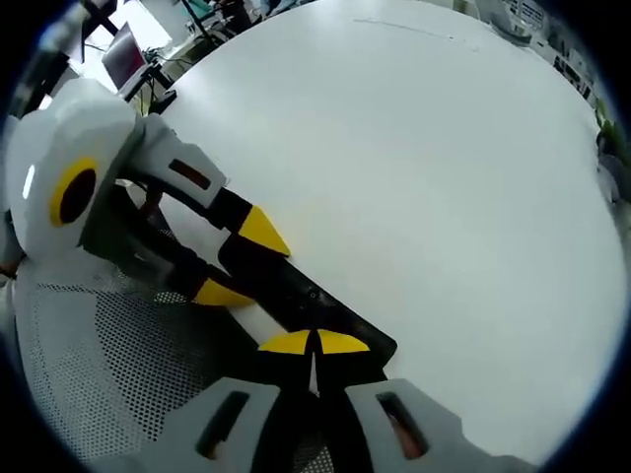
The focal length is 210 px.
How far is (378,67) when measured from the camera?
19.9cm

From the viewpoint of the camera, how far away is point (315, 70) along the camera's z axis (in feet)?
0.73

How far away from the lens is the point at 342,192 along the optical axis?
0.16 metres

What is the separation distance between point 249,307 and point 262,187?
0.11 meters

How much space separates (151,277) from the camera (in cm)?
9.6

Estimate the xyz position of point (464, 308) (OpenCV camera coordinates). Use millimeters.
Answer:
(108, 52, 114)

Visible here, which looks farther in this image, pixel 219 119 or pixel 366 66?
pixel 219 119

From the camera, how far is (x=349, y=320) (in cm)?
12.1

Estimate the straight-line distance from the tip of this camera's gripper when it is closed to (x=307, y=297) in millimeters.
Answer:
23

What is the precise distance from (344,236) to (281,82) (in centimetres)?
24.3

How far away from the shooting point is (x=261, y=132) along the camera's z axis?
0.678ft

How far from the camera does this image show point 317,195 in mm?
167

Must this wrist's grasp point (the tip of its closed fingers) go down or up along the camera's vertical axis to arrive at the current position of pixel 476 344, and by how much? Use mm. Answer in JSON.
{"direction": "down", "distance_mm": 24}

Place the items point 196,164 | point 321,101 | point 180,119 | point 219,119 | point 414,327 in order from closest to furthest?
point 196,164 → point 414,327 → point 321,101 → point 219,119 → point 180,119

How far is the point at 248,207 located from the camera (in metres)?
0.12

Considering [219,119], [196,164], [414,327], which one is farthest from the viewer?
[219,119]

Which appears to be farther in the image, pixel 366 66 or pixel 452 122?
pixel 366 66

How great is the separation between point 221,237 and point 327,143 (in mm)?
130

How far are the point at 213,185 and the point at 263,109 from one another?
0.573 feet

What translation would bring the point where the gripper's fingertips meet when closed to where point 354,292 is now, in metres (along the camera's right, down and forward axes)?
(0.017, -0.017, 0.012)

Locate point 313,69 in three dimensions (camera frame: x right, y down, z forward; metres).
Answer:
(-0.002, -0.239, 0.226)

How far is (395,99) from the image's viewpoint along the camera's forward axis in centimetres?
17.6

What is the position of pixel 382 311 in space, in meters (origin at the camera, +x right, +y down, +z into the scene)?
(0.047, 0.052, 0.131)

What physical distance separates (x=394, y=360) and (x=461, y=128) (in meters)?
0.22

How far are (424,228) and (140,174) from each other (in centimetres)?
18.6

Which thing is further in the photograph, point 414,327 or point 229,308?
point 229,308

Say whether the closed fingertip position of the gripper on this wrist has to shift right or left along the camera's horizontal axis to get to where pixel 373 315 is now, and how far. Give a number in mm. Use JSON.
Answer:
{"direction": "right", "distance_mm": 29}
